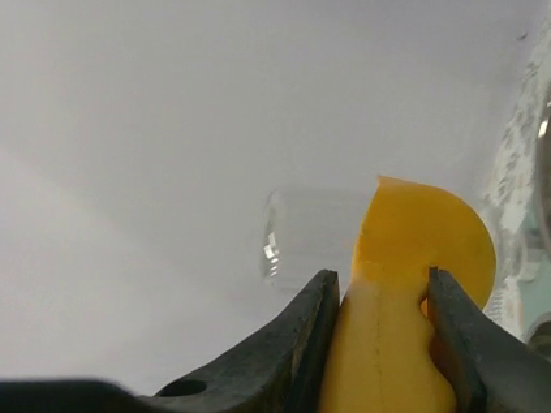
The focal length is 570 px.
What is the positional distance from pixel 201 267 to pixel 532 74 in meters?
0.49

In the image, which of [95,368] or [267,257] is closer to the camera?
[267,257]

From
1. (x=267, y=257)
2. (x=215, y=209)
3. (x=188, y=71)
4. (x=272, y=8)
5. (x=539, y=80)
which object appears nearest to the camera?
(x=267, y=257)

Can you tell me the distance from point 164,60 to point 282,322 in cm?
49.6

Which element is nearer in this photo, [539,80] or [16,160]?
[539,80]

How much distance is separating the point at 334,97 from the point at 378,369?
1.642 ft

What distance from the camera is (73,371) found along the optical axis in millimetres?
1011

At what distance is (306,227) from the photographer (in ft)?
1.10

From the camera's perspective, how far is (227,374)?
3.24 inches

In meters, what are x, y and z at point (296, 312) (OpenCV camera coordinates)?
(0.004, 0.021, 0.112)

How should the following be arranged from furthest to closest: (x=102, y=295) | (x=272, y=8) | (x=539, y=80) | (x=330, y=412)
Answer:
(x=102, y=295)
(x=272, y=8)
(x=539, y=80)
(x=330, y=412)

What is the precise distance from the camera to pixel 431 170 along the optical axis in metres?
0.63

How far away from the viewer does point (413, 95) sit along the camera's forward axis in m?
0.56

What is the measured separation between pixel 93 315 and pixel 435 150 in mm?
566

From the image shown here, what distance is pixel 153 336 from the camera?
36.13 inches

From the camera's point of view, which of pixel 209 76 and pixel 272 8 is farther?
pixel 209 76

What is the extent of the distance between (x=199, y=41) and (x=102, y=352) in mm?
602

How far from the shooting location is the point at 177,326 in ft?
2.93

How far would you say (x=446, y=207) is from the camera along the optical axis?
0.18m

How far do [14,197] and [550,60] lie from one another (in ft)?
1.99

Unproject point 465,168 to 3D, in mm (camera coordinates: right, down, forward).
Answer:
(218, -44, 623)

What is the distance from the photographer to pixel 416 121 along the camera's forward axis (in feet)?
1.92

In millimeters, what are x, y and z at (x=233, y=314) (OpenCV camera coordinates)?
(-58, 160, 862)
